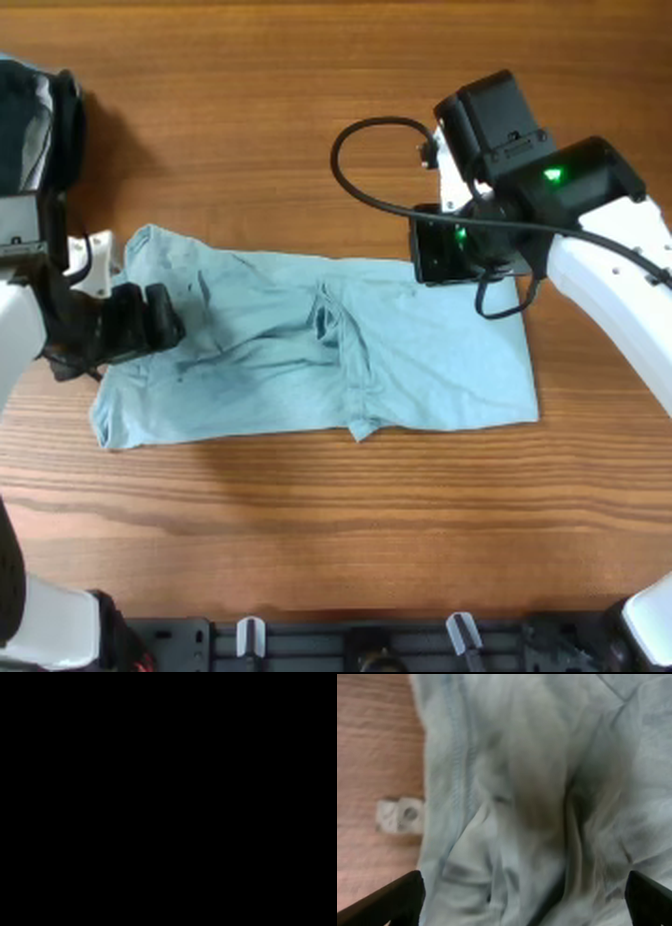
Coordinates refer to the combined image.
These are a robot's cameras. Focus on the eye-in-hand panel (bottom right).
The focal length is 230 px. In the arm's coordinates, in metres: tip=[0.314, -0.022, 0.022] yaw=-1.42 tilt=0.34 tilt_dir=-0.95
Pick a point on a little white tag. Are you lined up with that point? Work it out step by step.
Little white tag: at (400, 815)
Going straight down, the gripper lands at: (511, 854)
Offset right in the image ~ -0.050 m
Offset up in the image ~ 0.022 m
Image right, in the arm's axes = (cos(yaw), sin(yaw)) = (cos(-1.42), sin(-1.42)) = (0.150, -0.989)
Image up, in the arm's axes = (-sin(yaw), cos(yaw)) = (0.989, 0.150)
Move = offset right * image right + offset up * image up = -0.050 * (0.150, -0.989) + 0.022 * (0.989, 0.150) = (0.014, 0.053) m
Goal = tip + move = (0.314, -0.022) + (0.014, 0.053) = (0.328, 0.031) m
Length of the move = sqrt(0.014**2 + 0.053**2) = 0.055 m
Lined up (within 0.02 m)? 0.055 >= 0.02, so no
